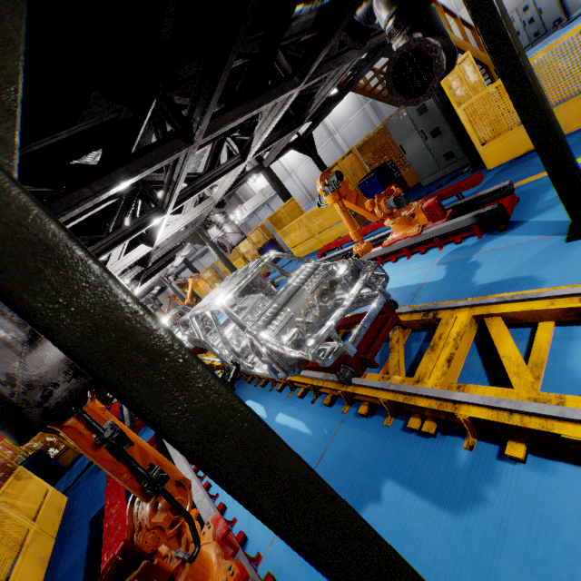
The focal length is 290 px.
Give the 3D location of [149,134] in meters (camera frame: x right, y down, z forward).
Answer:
(-1.76, -1.94, 3.62)

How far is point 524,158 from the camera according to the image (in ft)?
18.8

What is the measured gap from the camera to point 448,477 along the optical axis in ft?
7.19

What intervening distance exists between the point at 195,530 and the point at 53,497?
8.48 m

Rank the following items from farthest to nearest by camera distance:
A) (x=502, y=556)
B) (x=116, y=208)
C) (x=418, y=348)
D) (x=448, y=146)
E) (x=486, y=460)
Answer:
(x=448, y=146) → (x=116, y=208) → (x=418, y=348) → (x=486, y=460) → (x=502, y=556)

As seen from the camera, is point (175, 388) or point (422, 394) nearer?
point (175, 388)

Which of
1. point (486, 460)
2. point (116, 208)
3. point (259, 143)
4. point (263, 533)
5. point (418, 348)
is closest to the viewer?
point (486, 460)

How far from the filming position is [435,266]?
4.73m

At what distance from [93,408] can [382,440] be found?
2493 mm

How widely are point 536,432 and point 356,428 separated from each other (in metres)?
1.61

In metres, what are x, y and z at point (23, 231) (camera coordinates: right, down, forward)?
(-0.59, -0.13, 0.64)

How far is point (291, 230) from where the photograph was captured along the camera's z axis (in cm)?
1214

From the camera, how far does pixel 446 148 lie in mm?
7824

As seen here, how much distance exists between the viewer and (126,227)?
4508 millimetres

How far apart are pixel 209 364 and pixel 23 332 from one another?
7.44 m

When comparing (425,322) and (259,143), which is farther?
(259,143)

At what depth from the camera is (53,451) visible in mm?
10969

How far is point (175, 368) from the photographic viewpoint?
0.75m

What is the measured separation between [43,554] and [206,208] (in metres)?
7.94

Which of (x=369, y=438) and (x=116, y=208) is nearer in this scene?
(x=369, y=438)

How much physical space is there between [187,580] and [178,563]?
18 centimetres

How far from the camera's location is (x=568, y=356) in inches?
90.8

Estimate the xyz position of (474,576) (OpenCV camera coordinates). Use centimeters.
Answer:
(108, 168, 170)
